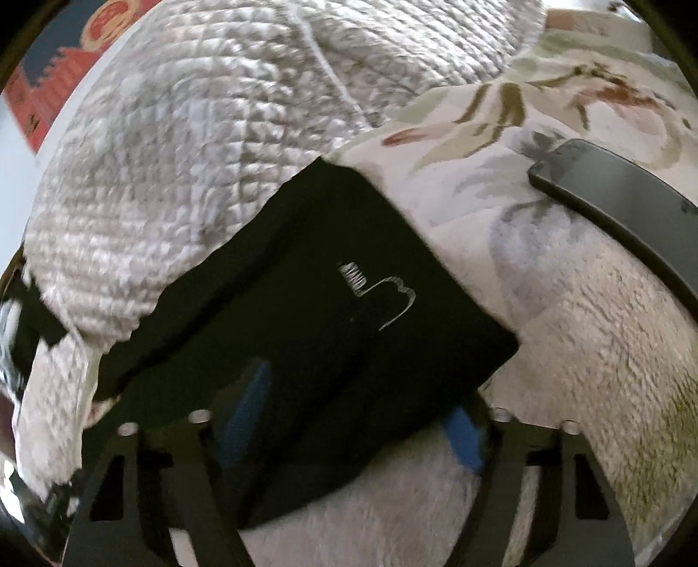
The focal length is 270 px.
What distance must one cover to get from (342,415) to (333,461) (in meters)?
0.023

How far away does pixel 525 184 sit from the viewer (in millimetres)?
139

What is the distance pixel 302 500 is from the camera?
9.7 cm

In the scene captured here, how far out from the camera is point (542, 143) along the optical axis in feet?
0.478

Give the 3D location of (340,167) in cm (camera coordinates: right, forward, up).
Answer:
(-0.7, 26.7, 13.4)

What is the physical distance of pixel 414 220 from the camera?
17.8 centimetres

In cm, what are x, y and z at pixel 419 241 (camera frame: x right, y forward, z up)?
(4.6, 16.5, 3.2)

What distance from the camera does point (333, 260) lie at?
19.1 cm

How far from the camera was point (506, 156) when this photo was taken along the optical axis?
0.165 m

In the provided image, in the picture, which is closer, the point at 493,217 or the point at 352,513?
the point at 352,513

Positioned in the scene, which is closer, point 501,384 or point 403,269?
point 501,384

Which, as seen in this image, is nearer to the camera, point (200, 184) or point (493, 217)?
point (493, 217)

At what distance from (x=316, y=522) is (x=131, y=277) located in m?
0.522

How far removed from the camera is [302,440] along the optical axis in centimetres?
11.4

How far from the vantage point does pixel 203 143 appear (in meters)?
0.312

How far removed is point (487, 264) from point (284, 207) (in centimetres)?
22.6

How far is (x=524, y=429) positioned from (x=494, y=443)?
11 mm
